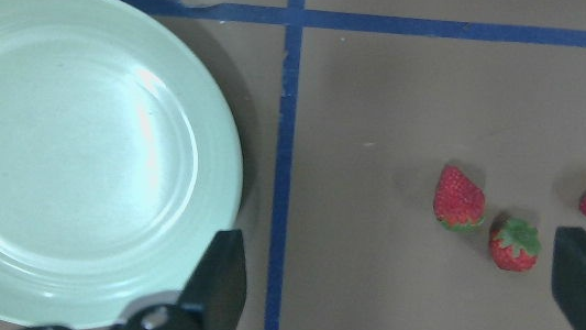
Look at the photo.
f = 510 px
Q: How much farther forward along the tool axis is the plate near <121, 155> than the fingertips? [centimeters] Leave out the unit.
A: 13.1
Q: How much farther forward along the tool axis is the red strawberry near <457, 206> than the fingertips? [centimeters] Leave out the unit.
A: 13.8
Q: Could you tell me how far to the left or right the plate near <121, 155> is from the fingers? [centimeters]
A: 15.1 left
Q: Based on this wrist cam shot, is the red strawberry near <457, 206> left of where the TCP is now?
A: No.
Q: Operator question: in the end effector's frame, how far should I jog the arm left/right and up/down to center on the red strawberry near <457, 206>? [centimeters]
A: 4.2 right, 4.3 down
